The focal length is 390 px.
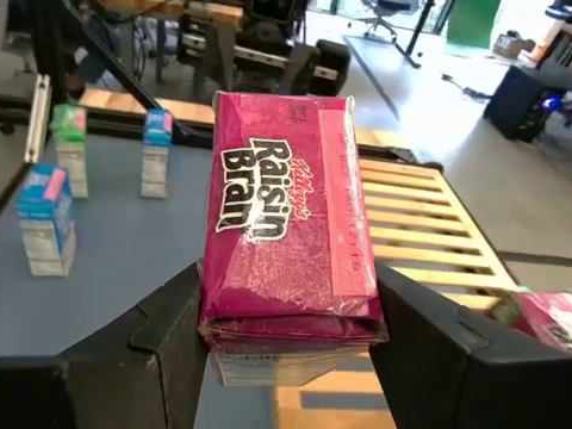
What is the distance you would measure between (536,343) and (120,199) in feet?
2.07

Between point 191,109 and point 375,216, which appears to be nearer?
point 375,216

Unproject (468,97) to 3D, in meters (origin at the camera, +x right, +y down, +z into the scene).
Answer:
(1.907, -1.231, 4.227)

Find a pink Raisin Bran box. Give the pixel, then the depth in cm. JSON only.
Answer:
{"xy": [288, 227], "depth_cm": 9.6}

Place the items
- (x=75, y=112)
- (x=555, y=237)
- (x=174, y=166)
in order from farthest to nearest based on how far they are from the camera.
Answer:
(x=555, y=237) → (x=174, y=166) → (x=75, y=112)

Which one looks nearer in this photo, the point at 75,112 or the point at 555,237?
the point at 75,112

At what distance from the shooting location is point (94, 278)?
1.602 feet

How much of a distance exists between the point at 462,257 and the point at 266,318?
15.36 inches

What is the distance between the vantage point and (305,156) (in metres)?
0.11

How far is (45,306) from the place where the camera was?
441 millimetres

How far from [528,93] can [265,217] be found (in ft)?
13.46

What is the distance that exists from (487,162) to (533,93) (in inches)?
33.99

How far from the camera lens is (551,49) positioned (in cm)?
373.3

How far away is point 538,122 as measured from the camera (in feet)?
11.74

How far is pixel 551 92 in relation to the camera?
340.9cm

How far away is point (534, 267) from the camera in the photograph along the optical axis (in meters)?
2.19

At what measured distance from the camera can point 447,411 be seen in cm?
6.8

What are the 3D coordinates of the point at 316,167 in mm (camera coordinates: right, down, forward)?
(8, -13, 106)
